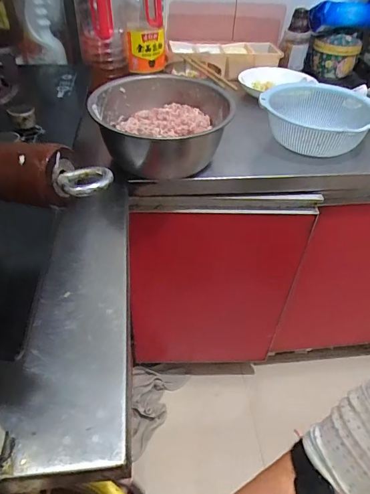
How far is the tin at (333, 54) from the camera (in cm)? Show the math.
Edge pixels: (311, 56), (359, 56)
True span ~ 13.4 cm
Apparent span = 359 - 311 = 48 px
Focal length ~ 380 px
Depth = focal length * true span / apparent span = 380 * 13.4 / 48 = 106.1 cm
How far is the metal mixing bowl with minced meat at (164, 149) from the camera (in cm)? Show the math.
Edge pixels: (87, 109), (235, 109)
True span ~ 27.5 cm
Apparent span = 235 - 87 = 148 px
Depth = focal length * true span / apparent span = 380 * 27.5 / 148 = 70.6 cm
